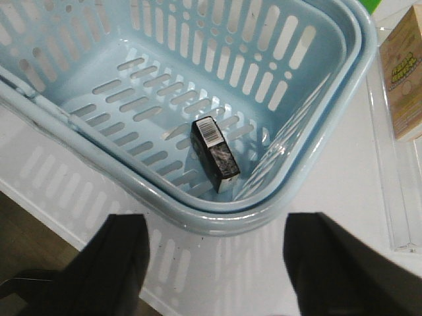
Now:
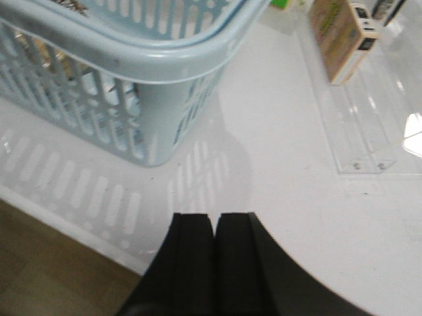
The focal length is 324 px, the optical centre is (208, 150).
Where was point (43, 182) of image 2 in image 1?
hidden
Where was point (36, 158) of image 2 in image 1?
[101, 208]
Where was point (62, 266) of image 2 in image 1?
hidden
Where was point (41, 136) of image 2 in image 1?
[106, 184]
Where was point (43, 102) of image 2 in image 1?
hidden
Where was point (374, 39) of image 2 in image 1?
out of view
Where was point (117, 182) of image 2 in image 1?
[170, 237]
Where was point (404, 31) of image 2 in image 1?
out of view
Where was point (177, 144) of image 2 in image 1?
hidden
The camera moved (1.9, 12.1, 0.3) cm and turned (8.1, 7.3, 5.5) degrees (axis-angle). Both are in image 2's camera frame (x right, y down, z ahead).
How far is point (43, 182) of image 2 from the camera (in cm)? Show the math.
Match in image 1: hidden, so can't triangulate
Depth by eye ≈ 32.3 cm
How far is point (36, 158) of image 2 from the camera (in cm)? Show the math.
Match in image 1: (101, 208)
Lens distortion: small
With the camera's turn undone = (101, 208) rotated by (-8.1, -7.3, -5.5) degrees = (57, 275)
Parallax in y = 275 − 158 = 117 px
Pixels from centre = 275 − 150 = 125 px
Depth = (focal length × move down − pixels from centre × move ahead) / parallax = (324 × 12.1 − 125 × 0.3) / 117 = (3920.4 − 37.5) / 117 = 3882.9 / 117 = 33.2 cm
